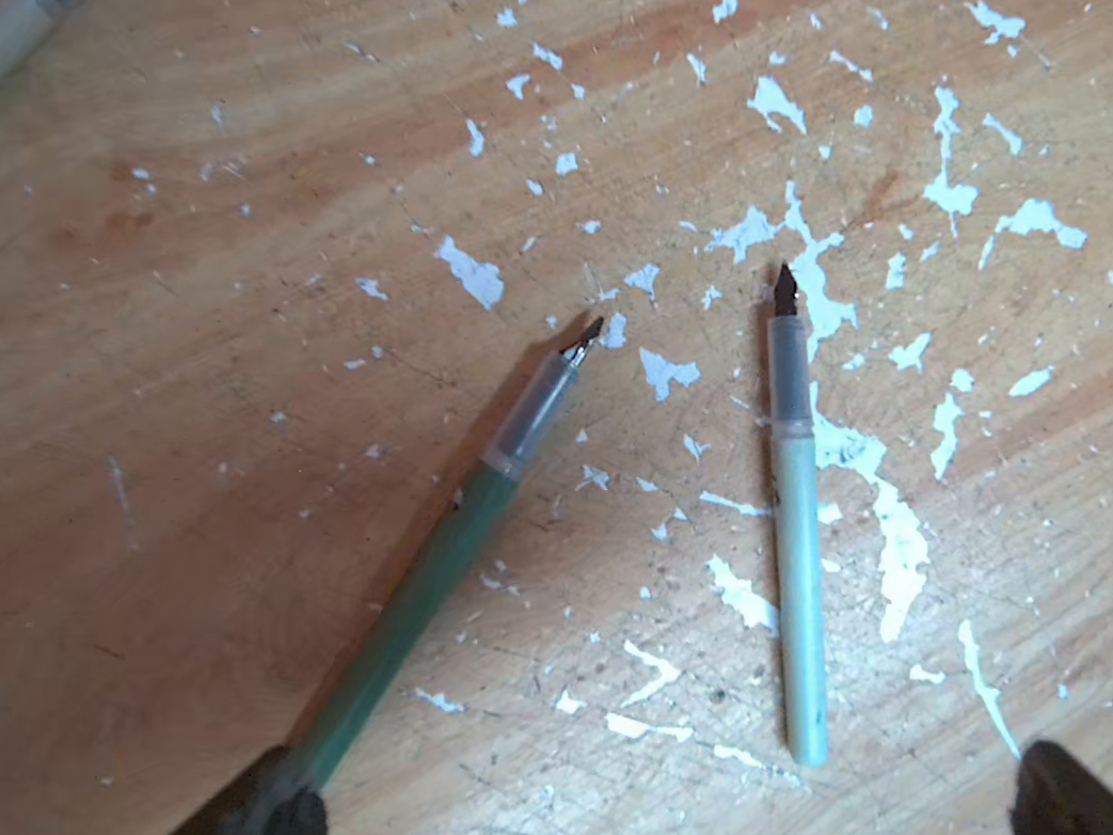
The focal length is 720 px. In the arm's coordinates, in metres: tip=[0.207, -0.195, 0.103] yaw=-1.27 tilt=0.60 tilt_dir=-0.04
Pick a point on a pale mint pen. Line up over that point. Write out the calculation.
Pale mint pen: pixel (799, 558)
Spot straight below the gripper: (571, 621)
Gap right in the picture ≈ 0.058 m
Gap up in the picture ≈ 0.014 m
Picture right, in the arm's axes = (cos(yaw), sin(yaw)) = (cos(-1.27), sin(-1.27)) = (0.296, -0.955)
Picture up, in the arm's axes = (-sin(yaw), cos(yaw)) = (0.955, 0.296)
Move = gap right * picture right + gap up * picture up = 0.058 * (0.296, -0.955) + 0.014 * (0.955, 0.296) = (0.031, -0.051) m
Target = tip + move = (0.207, -0.195) + (0.031, -0.051) = (0.238, -0.246) m
Length of the move = sqrt(0.031^2 + (-0.051)^2) = 0.060 m
Lined up to begin with (within 0.02 m)? 0.060 >= 0.02, so no
